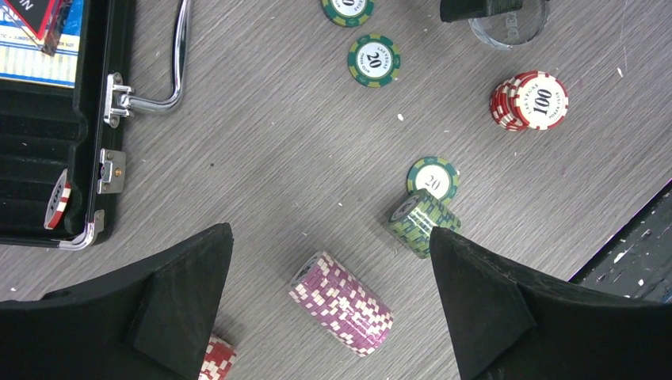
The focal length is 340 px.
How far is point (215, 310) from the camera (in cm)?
12.9
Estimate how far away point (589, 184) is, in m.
0.276
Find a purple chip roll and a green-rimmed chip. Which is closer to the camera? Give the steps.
Purple chip roll: at (341, 304), depth ≈ 22.0 cm
Green-rimmed chip: at (374, 57), depth ≈ 25.7 cm
Compare the depths: 22.0 < 25.7
Answer: purple chip roll
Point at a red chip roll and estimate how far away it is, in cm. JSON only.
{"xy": [220, 354], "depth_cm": 22.6}
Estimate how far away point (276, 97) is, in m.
0.254
